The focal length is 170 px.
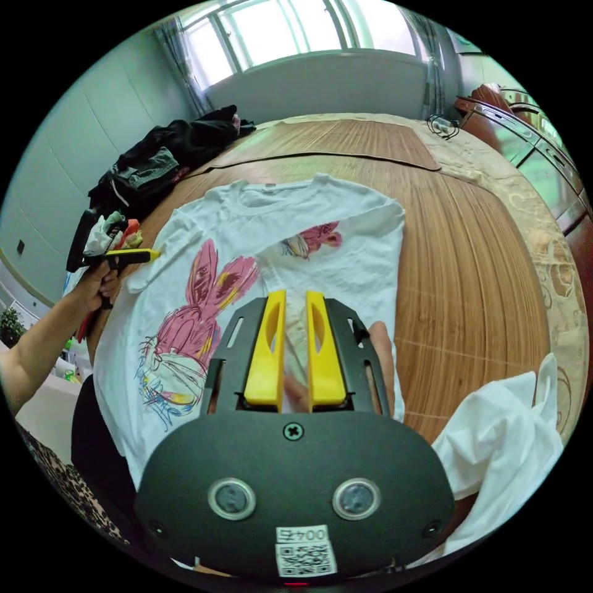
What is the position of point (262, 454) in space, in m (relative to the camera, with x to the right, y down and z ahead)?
(-0.010, 0.045, 0.039)

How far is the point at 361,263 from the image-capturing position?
0.185m

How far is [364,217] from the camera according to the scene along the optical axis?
197 mm

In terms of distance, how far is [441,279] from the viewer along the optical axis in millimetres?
166

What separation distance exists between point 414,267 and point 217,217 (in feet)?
1.181

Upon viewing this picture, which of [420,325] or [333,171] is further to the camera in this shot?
[333,171]

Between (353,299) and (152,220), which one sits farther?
(152,220)

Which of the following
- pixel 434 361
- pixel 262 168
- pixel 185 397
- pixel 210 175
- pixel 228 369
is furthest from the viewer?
pixel 210 175

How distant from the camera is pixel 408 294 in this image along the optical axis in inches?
6.59

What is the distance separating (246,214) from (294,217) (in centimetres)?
10.3

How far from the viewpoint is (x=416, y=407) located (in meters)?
0.119

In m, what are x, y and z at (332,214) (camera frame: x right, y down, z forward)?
(0.054, -0.134, 0.234)

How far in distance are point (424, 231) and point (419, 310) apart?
5.04 inches

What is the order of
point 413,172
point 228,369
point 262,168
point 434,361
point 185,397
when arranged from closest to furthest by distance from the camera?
point 228,369 → point 434,361 → point 185,397 → point 413,172 → point 262,168

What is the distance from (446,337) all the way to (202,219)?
0.466 metres

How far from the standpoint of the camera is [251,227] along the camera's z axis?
0.264m

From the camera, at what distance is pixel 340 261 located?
7.56 inches

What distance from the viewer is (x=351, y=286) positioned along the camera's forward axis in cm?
17.6

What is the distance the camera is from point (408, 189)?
0.237 meters

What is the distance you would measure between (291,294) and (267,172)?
38.8cm

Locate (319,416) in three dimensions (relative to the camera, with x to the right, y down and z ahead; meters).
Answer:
(0.008, 0.037, 0.049)

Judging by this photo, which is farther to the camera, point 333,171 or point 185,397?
point 333,171

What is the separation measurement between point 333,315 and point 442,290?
166mm
